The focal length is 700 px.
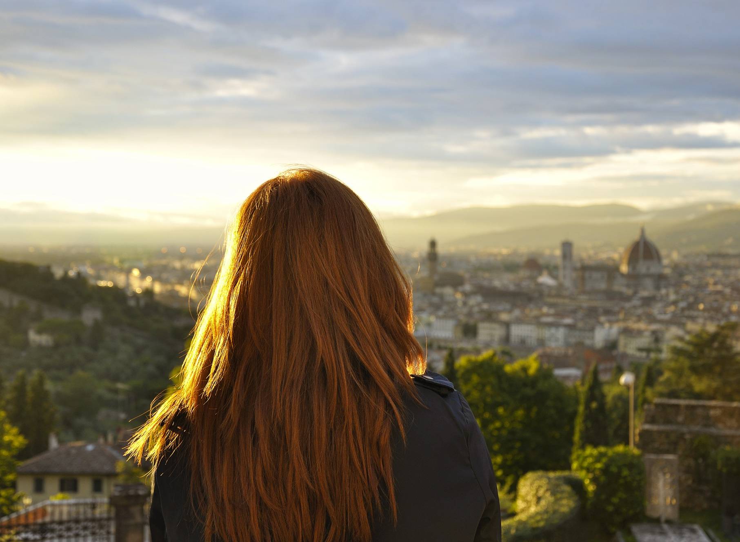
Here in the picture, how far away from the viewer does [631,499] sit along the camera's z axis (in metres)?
7.38

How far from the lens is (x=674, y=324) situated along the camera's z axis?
1874 inches

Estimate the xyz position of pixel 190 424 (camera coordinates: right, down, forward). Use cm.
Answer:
(-27, 23, 104)

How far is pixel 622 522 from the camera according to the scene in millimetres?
7418

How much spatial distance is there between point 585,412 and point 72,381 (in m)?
17.3

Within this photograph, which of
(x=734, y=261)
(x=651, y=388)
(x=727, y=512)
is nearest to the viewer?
(x=727, y=512)

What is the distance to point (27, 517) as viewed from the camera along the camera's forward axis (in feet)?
26.9

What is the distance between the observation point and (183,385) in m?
1.08

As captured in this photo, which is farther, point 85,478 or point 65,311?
point 65,311

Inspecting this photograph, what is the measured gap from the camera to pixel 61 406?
22469mm

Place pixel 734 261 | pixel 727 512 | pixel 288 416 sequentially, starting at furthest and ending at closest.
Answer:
pixel 734 261 → pixel 727 512 → pixel 288 416

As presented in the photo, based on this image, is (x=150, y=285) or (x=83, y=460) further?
(x=150, y=285)

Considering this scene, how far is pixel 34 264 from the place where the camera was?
3794cm

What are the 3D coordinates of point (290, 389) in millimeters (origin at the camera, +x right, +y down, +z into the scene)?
(-106, 157, 932)

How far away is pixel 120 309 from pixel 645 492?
31.4 metres

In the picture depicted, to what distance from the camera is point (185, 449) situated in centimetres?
103

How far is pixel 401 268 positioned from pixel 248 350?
0.26m

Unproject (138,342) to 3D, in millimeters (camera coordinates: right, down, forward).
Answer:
(-10073, 3118, 30547)

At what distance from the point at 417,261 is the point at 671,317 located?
54485mm

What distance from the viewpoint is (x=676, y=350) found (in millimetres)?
20516

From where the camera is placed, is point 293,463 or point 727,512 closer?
point 293,463

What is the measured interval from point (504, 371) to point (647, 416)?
5302mm

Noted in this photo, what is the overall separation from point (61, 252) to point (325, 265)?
66.1 metres
